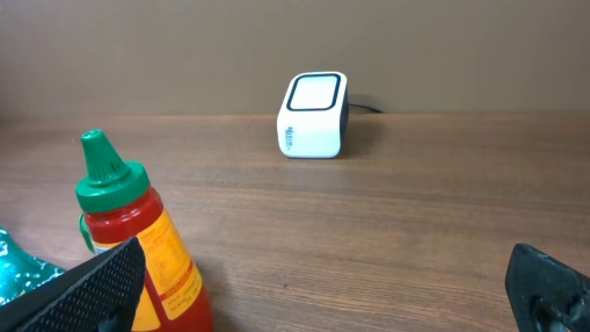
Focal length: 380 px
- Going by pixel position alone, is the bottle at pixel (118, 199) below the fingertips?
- No
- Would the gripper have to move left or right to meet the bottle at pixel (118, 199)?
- Left
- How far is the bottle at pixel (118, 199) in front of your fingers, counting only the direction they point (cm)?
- 10 cm
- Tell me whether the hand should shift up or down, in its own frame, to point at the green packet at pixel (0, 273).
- Down
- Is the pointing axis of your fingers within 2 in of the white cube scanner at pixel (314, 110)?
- No
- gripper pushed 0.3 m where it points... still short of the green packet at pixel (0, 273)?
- No
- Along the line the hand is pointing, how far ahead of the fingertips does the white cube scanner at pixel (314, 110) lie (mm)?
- 405 mm
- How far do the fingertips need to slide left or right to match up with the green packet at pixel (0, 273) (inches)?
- 12 in left
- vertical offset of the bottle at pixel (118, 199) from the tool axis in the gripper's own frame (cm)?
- 6 cm down
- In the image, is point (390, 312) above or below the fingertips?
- Below
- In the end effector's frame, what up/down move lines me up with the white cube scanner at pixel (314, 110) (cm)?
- 13 cm down
